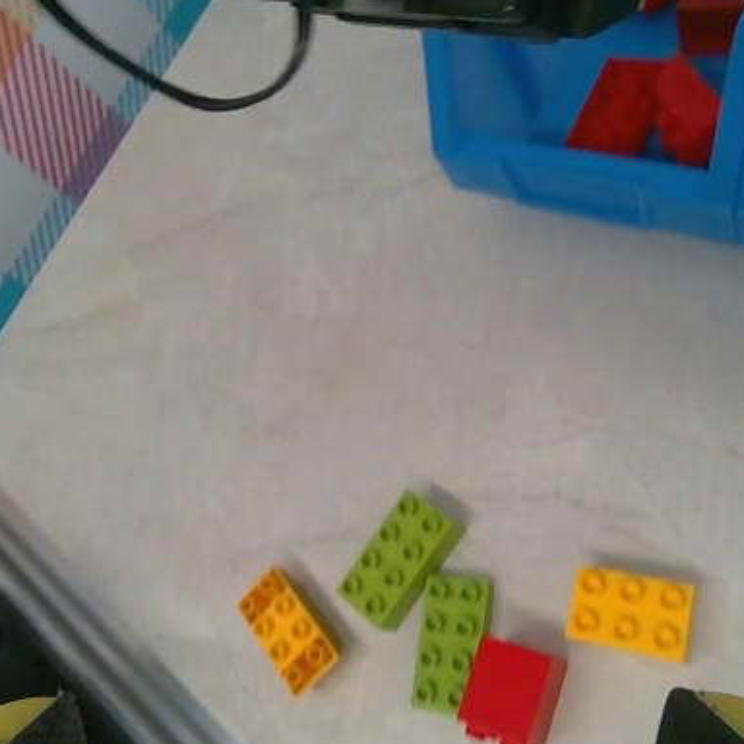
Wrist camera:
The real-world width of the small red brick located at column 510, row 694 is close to 3.6 cm.
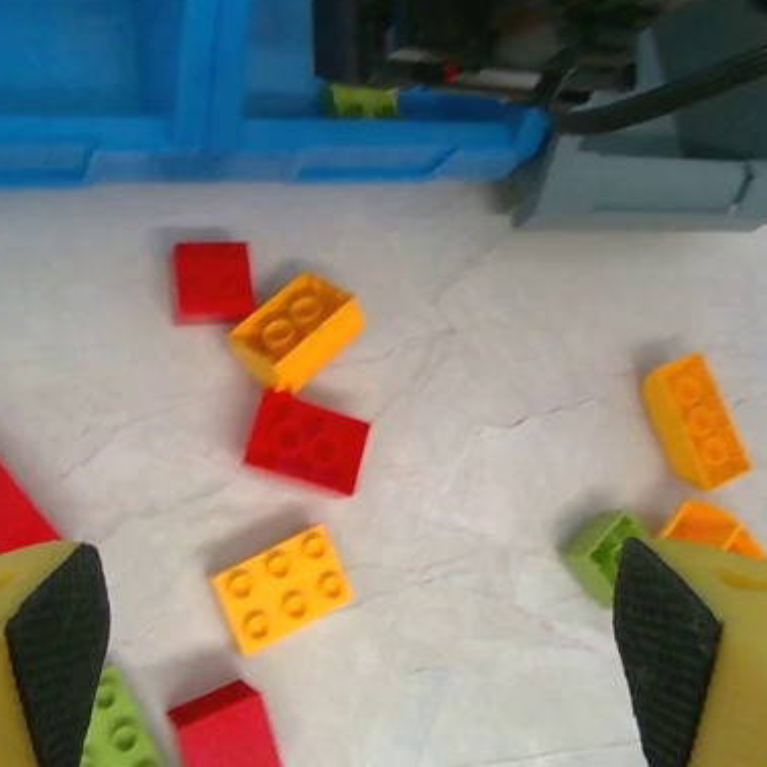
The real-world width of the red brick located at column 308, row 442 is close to 3.1 cm.
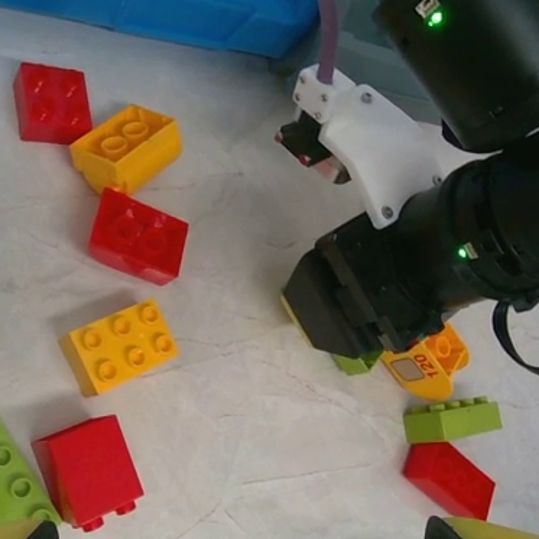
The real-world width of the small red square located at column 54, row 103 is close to 3.5 cm.
